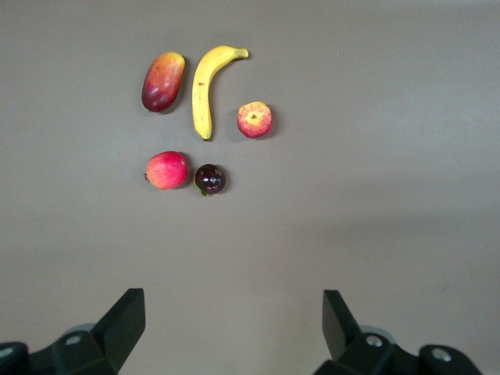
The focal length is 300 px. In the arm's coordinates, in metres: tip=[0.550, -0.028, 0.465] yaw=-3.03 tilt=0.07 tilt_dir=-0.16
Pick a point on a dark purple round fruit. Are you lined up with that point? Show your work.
Dark purple round fruit: at (211, 177)
Going straight down, the gripper lands at: (264, 205)
Error right in the image ≈ -0.099 m
Error up in the image ≈ 0.060 m
Image right, in the arm's axes = (cos(yaw), sin(yaw)) = (cos(-3.03), sin(-3.03)) = (-0.994, -0.111)
Image up, in the arm's axes = (-sin(yaw), cos(yaw)) = (0.111, -0.994)
Move = error right × image right + error up × image up = -0.099 × (-0.994, -0.111) + 0.060 × (0.111, -0.994) = (0.105, -0.049) m
New position = tip + move = (0.550, -0.028) + (0.105, -0.049) = (0.655, -0.077) m
Distance to move = √(0.105² + (-0.049)²) = 0.116 m
Lined up (within 0.02 m)? 0.116 ≥ 0.02, so no
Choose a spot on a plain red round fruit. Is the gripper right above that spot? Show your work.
Plain red round fruit: at (166, 173)
Going straight down, the gripper lands at: (264, 205)
Error right in the image ≈ -0.183 m
Error up in the image ≈ 0.071 m
Image right, in the arm's axes = (cos(yaw), sin(yaw)) = (cos(-3.03), sin(-3.03)) = (-0.994, -0.111)
Image up, in the arm's axes = (-sin(yaw), cos(yaw)) = (0.111, -0.994)
Move = error right × image right + error up × image up = -0.183 × (-0.994, -0.111) + 0.071 × (0.111, -0.994) = (0.190, -0.050) m
New position = tip + move = (0.550, -0.028) + (0.190, -0.050) = (0.740, -0.078) m
Distance to move = √(0.190² + (-0.050)²) = 0.196 m
Lined up (within 0.02 m)? 0.196 ≥ 0.02, so no
